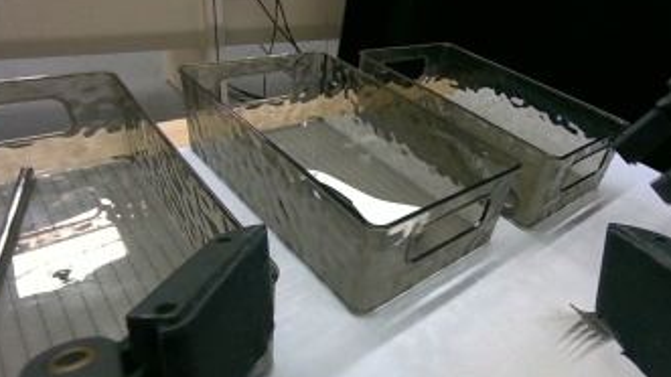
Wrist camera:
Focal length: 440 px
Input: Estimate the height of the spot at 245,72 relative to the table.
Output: 7.1cm.
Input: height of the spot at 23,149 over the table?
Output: 3.0cm.
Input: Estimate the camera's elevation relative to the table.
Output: 22.3cm.
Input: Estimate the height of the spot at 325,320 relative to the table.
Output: 0.0cm.
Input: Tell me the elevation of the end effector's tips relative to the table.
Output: 15.3cm.
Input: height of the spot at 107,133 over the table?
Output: 3.5cm.
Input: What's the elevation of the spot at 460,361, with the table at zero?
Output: 0.0cm.
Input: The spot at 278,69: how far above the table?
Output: 7.0cm.
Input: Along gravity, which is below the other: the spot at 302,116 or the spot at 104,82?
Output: The spot at 302,116.
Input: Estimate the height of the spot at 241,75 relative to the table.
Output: 6.8cm.
